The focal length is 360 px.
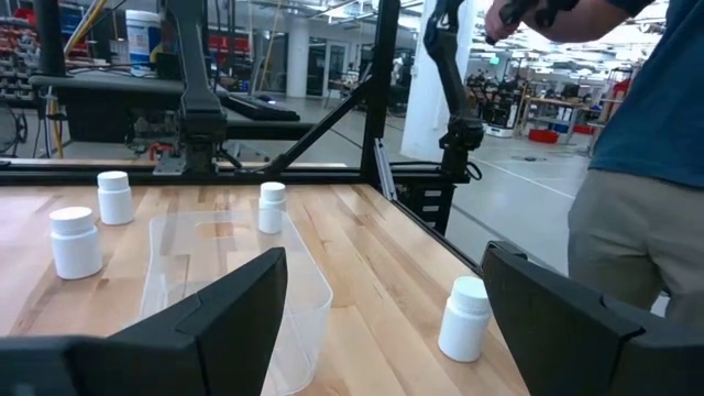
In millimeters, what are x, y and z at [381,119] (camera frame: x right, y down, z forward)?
(50, -159, 688)

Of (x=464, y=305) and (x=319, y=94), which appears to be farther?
(x=319, y=94)

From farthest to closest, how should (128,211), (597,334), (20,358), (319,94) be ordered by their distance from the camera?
1. (319,94)
2. (128,211)
3. (597,334)
4. (20,358)

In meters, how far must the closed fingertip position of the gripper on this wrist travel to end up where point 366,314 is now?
0.226

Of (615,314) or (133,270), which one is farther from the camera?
(133,270)

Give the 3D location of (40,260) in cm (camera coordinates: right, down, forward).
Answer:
(-29.8, 5.5, 33.4)

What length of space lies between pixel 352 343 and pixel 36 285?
0.907 feet

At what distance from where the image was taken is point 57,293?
29.9 centimetres

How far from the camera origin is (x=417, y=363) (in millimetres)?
277

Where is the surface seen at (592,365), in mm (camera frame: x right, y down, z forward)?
(42, 29, 63)

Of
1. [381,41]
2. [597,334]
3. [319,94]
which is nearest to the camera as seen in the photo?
[597,334]

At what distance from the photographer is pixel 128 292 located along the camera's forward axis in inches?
12.20

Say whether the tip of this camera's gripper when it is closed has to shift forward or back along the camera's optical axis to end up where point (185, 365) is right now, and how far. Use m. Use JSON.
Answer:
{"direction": "back", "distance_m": 0.056}

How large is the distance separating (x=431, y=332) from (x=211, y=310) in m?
0.276

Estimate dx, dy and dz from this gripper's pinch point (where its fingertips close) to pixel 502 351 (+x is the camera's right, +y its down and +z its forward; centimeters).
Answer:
(11.4, 10.7, 18.8)

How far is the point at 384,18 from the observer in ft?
2.049

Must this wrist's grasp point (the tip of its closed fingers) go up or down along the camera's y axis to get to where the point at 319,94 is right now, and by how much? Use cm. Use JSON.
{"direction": "up", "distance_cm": 104.6}

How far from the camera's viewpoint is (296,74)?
319.0cm

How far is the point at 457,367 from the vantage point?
27.7cm

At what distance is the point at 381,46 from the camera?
2.107ft

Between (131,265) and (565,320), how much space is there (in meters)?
0.377

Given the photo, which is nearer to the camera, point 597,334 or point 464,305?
point 597,334

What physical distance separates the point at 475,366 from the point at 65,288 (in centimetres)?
35.2

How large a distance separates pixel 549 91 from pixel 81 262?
446.5 centimetres

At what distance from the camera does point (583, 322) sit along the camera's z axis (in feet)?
0.216

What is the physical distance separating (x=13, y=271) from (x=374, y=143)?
0.541 m

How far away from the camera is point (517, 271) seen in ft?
0.286
